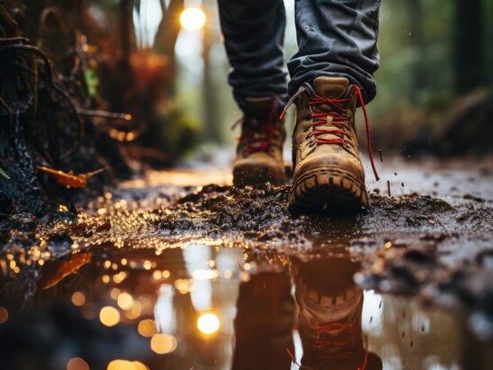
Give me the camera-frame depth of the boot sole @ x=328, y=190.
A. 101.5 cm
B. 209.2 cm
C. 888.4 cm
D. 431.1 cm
A. 101.5 cm
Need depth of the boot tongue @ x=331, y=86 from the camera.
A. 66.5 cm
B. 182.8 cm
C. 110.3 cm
C. 110.3 cm
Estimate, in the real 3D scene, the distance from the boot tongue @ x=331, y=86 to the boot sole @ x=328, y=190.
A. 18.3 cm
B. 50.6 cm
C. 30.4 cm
A. 18.3 cm
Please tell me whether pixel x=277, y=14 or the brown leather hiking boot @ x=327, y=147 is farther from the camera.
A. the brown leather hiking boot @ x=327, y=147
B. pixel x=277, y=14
B. pixel x=277, y=14
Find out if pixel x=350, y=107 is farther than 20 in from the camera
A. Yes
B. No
A. Yes
